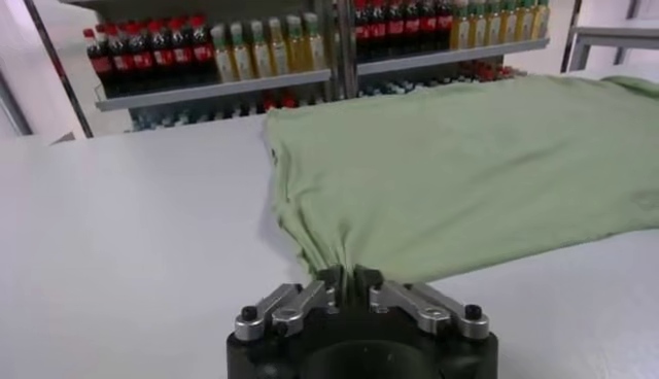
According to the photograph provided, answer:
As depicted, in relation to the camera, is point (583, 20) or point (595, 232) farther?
point (583, 20)

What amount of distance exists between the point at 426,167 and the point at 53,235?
0.401 meters

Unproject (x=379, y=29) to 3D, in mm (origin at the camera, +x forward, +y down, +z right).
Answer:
(1360, -660, 189)

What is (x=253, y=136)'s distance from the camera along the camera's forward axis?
20.38 inches

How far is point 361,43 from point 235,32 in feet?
1.632

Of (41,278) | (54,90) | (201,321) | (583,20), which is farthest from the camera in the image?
(583,20)

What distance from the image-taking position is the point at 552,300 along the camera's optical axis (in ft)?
0.766

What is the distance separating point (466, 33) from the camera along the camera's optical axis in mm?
1417

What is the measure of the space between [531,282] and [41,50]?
2.349 m

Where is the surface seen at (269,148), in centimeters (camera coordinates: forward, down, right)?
(46.9, -6.1, -8.8)

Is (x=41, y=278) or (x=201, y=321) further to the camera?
(x=41, y=278)

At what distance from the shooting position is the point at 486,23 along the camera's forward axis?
1.411 meters

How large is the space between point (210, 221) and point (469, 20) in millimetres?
1465

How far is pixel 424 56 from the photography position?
139.5cm

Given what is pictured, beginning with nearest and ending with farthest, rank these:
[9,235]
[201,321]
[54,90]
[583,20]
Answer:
[201,321] → [9,235] → [54,90] → [583,20]

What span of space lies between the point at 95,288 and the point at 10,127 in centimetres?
217.9

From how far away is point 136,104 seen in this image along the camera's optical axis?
128.0 cm

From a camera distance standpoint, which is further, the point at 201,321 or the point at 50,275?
the point at 50,275

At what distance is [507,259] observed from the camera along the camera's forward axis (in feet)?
0.884

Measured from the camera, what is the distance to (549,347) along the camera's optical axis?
20.4 centimetres

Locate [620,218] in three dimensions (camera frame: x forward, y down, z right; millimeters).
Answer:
(297, 23, 255)

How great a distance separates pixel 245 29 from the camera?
130.1 centimetres

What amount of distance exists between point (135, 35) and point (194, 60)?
206mm
